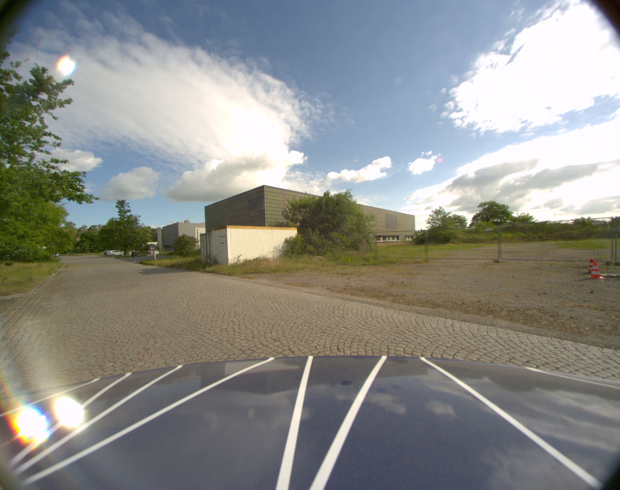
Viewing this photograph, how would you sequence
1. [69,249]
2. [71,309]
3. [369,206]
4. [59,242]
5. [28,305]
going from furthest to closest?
[369,206], [69,249], [59,242], [28,305], [71,309]

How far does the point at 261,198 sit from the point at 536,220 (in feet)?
234

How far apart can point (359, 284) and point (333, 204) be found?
14617 mm

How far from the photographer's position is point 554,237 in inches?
1799

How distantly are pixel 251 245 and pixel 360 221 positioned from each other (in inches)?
459

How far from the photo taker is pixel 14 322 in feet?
18.0

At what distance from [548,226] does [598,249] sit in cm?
4491

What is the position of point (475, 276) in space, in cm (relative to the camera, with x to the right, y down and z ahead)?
(653, 116, 866)

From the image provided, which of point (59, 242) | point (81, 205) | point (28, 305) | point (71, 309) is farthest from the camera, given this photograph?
point (59, 242)

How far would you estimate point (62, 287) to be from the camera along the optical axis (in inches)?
425

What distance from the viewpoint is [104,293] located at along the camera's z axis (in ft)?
27.9

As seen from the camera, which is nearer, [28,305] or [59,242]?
[28,305]

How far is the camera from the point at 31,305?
742 cm

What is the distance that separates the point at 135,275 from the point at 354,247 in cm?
1828

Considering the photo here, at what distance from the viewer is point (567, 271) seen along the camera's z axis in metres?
8.57

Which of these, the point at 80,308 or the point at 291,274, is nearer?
the point at 80,308

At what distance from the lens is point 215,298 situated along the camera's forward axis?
6.81 metres

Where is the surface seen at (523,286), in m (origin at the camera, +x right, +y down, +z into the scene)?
(6.71, 1.23, 6.90)

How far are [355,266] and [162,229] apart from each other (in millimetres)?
82688

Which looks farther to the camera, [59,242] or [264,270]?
[59,242]

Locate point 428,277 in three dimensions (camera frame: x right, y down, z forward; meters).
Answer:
(4.85, 1.23, 8.98)

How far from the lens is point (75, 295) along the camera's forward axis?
336 inches

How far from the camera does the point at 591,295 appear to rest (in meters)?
5.63
